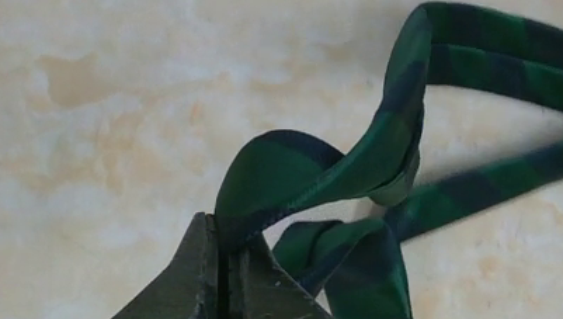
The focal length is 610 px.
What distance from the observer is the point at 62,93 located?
30.0cm

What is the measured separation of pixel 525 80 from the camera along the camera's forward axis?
38.9cm

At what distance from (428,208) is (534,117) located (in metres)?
0.097

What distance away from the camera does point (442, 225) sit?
36.5 cm

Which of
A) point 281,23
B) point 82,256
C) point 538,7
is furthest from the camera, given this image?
point 538,7

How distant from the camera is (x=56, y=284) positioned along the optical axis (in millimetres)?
292

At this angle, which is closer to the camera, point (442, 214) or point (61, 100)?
point (61, 100)

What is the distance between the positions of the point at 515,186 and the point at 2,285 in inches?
11.72

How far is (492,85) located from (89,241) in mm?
256

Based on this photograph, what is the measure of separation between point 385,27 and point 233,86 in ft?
0.332

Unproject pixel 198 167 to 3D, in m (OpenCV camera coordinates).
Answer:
(-0.045, 0.004, 0.320)

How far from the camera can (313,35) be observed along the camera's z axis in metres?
0.350

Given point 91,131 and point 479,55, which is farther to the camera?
point 479,55

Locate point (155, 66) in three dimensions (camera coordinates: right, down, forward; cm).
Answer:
(-6.8, -4.9, 31.7)

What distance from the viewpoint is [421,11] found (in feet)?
1.205

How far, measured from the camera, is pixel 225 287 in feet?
0.347

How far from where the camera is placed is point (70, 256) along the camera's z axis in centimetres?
29.5

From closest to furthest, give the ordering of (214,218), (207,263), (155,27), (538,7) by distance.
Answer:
(207,263)
(214,218)
(155,27)
(538,7)

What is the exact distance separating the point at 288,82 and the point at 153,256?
0.121 metres

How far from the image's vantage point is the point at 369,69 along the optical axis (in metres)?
0.359

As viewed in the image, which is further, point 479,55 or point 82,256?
point 479,55

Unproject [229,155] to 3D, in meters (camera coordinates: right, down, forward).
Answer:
(-0.029, -0.002, 0.326)
